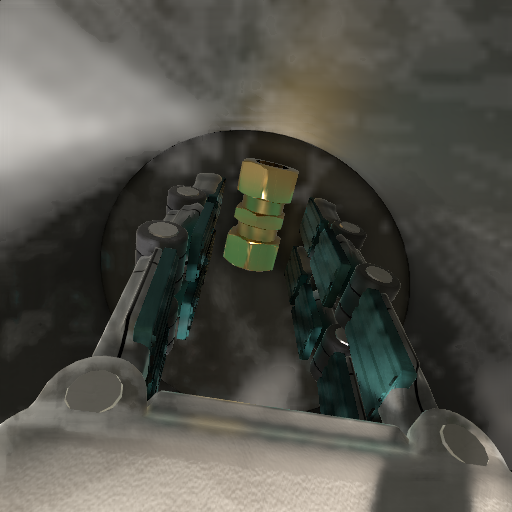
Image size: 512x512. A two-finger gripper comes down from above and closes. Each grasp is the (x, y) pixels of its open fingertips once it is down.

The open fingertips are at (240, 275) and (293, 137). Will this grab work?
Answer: No

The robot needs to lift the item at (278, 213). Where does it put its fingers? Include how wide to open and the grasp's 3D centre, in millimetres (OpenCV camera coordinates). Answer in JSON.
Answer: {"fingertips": [[212, 217], [302, 239]], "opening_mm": 51, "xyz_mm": [1, -15, 174]}

